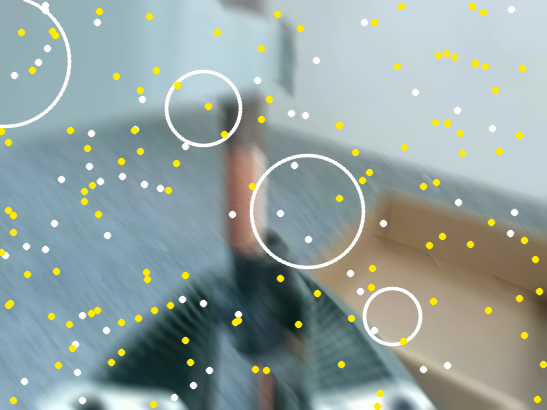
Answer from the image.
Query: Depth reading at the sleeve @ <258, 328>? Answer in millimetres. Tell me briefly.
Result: The sleeve @ <258, 328> sits about 106 mm away.
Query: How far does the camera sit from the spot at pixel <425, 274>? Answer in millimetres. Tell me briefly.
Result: 317 mm from the camera.
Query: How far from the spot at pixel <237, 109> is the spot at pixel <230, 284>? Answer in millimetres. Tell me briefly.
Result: Close to 49 mm.
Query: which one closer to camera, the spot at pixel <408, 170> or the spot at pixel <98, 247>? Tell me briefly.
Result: The spot at pixel <98, 247>, by the look of it.
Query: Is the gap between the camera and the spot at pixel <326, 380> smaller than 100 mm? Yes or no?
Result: yes
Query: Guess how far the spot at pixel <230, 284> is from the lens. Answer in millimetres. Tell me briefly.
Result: Roughly 110 mm.
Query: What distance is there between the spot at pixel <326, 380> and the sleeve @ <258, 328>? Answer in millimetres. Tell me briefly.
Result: Estimated: 30 mm.
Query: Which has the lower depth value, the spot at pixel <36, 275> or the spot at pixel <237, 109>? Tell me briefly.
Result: The spot at pixel <237, 109>.
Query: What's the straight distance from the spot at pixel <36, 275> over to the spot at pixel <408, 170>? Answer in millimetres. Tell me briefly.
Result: Around 409 mm.
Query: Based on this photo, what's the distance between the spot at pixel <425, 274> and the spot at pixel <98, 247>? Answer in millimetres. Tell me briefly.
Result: About 289 mm.
